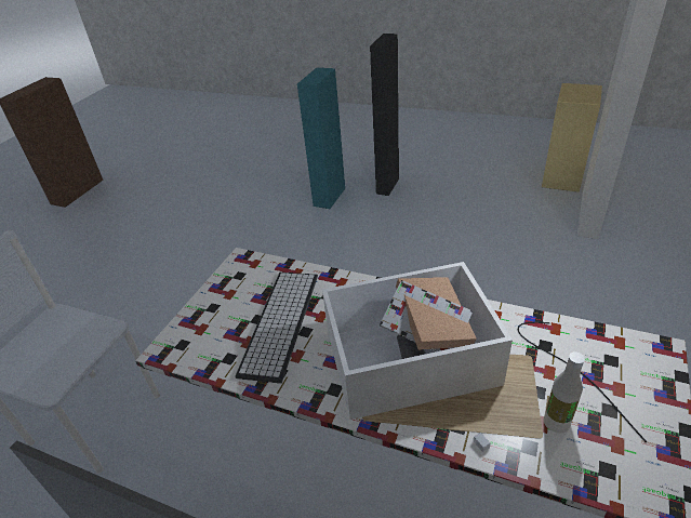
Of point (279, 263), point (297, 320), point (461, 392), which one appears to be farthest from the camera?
point (279, 263)

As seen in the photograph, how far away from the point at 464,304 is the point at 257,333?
0.596m

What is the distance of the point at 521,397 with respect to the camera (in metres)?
1.301

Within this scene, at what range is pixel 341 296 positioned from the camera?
142.5 centimetres

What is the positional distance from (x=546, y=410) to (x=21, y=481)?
205.3 cm

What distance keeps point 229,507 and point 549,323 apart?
4.397 feet

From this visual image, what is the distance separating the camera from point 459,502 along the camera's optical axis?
1909 mm

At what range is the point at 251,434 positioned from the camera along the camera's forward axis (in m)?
2.191

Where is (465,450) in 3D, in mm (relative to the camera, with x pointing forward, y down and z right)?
(1203, 439, 275)

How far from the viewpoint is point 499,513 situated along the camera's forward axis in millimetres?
1869

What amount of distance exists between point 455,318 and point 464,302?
0.533 ft

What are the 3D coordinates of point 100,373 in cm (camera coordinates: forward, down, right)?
(250.9, 55.3, -118.2)

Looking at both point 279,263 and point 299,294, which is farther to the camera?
point 279,263

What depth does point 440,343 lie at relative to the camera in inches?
50.10

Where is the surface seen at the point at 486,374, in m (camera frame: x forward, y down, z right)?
(1.288, 0.284, 0.345)

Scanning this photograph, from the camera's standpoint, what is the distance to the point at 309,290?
164.8cm

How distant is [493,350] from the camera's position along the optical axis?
1237 mm

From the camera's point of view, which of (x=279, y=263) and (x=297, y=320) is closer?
(x=297, y=320)

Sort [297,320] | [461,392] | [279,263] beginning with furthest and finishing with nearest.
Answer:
[279,263] > [297,320] > [461,392]

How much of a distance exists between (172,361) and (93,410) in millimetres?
1149

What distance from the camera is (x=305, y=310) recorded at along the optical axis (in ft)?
5.197

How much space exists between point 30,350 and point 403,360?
1.590 metres
